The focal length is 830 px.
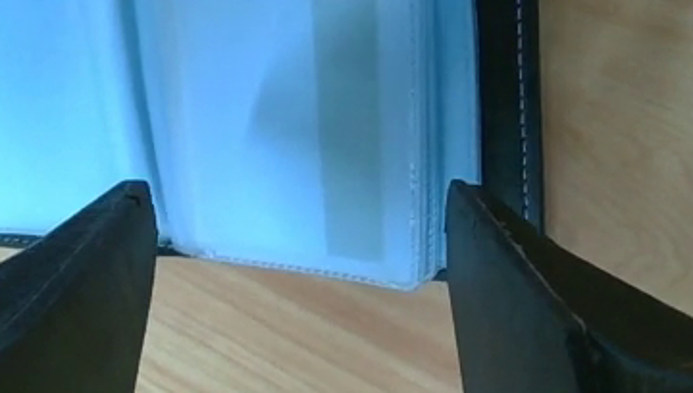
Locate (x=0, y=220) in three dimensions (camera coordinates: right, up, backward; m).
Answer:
(-0.087, -0.006, -0.204)

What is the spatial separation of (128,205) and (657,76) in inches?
3.87

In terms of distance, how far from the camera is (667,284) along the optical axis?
0.173 m

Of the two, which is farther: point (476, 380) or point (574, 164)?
point (574, 164)

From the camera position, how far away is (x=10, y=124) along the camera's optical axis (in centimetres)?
18.9

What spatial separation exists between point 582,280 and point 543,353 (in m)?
0.014

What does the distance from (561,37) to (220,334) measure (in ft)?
0.369

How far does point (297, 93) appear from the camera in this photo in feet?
0.542

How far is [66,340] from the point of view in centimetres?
9.6

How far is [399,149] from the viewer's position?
0.536 ft

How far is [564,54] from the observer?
15.8cm

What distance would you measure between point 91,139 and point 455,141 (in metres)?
0.083

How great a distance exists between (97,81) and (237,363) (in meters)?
0.082

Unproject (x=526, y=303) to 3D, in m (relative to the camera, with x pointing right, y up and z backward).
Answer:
(0.020, -0.012, -0.096)

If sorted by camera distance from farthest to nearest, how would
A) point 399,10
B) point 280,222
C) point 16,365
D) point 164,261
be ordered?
point 164,261
point 280,222
point 399,10
point 16,365

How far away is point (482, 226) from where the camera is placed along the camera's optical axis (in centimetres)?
12.1

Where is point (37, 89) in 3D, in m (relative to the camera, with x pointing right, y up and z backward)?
(-0.071, 0.024, -0.183)

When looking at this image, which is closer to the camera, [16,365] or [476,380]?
[16,365]

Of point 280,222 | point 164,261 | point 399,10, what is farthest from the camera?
point 164,261

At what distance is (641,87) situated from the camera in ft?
0.513

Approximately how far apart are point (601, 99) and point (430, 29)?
36mm

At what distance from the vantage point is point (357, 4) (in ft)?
0.500

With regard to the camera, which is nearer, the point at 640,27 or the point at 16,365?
the point at 16,365
